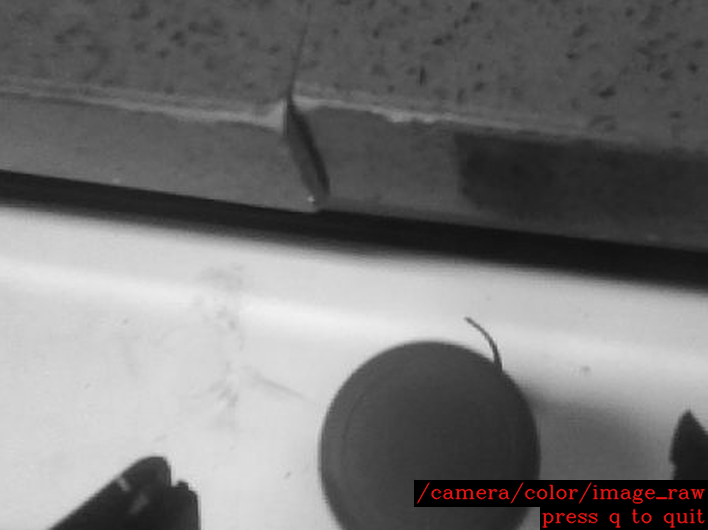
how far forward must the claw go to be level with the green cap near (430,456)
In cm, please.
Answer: 1.8
